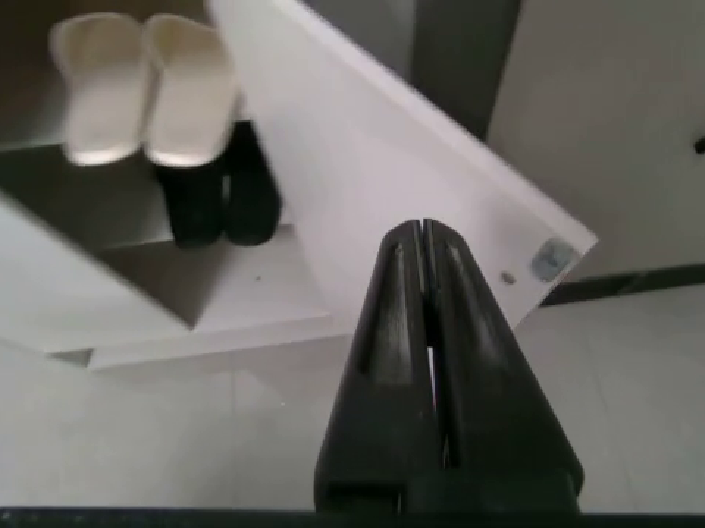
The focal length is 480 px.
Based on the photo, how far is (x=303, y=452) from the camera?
2.930ft

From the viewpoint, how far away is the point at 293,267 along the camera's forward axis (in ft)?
2.960

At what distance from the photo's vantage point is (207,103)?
469 mm

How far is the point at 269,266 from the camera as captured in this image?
90.4cm

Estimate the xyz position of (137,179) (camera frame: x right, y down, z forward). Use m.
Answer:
(-0.314, -0.124, 0.726)

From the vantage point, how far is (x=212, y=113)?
1.528 ft

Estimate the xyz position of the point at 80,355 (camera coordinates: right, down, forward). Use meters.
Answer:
(-0.542, 0.183, 0.997)

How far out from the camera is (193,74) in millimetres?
478

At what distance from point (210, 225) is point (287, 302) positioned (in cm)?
27.0

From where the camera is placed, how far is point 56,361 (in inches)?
39.57

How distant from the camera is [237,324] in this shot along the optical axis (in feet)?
2.904

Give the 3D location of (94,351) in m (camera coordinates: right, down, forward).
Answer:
(-0.513, 0.175, 0.997)

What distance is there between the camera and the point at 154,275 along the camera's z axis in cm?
90.5
